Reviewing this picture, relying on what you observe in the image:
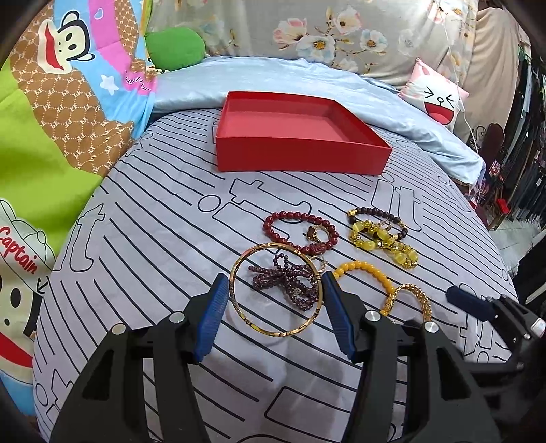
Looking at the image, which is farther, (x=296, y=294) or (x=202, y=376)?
(x=296, y=294)

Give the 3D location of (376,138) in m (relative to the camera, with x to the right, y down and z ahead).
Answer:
(0.161, -0.130, 0.281)

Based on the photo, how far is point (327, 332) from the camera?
139 millimetres

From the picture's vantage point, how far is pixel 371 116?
0.433 m

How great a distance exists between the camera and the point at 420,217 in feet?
0.778

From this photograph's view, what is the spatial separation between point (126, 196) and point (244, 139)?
0.522 ft

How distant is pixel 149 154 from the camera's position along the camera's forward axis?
268 millimetres

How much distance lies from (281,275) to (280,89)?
0.482 metres

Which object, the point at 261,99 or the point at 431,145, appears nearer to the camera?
the point at 261,99

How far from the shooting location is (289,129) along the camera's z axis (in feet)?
1.183

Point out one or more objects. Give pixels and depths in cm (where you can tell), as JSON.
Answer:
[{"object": "shallow red box", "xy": [300, 150], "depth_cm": 24.2}, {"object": "thin gold bangle", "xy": [273, 244]}, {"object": "cartoon quilt", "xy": [51, 136]}, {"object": "grey striped bedsheet", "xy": [154, 222], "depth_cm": 18.9}, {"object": "blue blanket", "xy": [410, 112], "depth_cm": 61.7}, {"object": "red bead bracelet", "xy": [292, 216]}]

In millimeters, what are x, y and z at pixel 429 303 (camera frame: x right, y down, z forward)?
(157, 82, 155)

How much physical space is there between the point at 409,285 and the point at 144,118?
0.525 m

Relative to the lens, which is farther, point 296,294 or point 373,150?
point 373,150

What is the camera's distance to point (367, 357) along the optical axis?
2.23 inches

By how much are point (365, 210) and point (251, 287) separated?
0.155m

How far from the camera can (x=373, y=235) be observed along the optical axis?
8.16 inches

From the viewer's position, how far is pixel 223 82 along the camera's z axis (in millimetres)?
467
